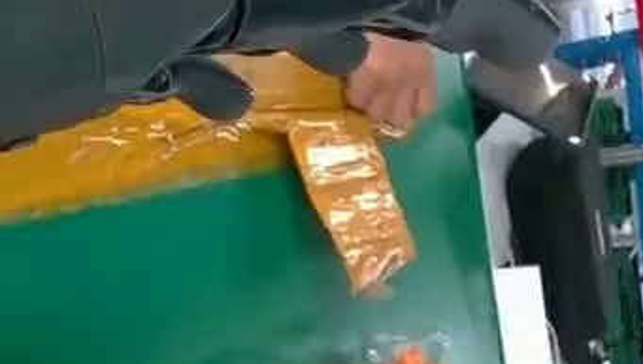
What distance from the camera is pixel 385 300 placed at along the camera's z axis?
627mm

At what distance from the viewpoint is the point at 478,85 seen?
2.872ft

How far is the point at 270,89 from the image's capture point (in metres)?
0.497

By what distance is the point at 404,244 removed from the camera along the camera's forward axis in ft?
1.946

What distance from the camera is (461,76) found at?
87.3 cm

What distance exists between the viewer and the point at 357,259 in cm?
53.2
